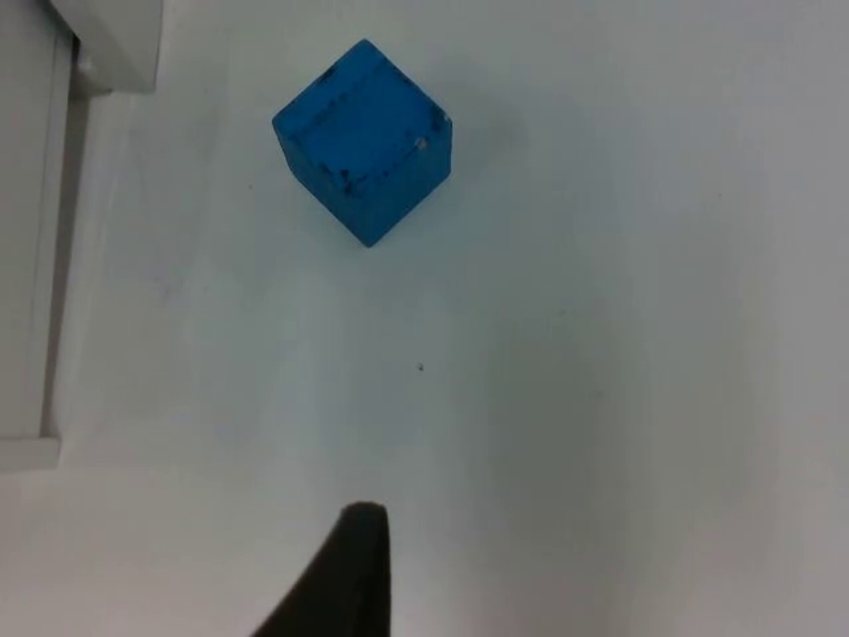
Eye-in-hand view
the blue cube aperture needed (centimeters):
6.4
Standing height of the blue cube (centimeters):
5.1
